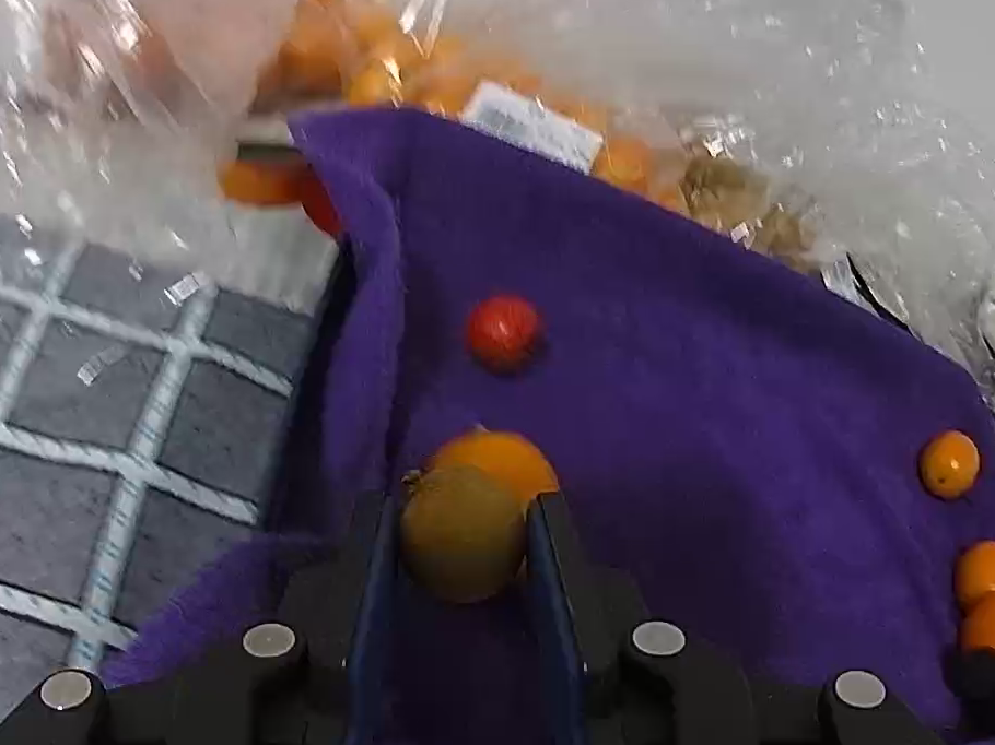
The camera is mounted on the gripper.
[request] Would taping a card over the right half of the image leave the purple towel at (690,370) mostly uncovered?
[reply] No
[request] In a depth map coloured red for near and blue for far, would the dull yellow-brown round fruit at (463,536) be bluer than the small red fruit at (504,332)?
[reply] No
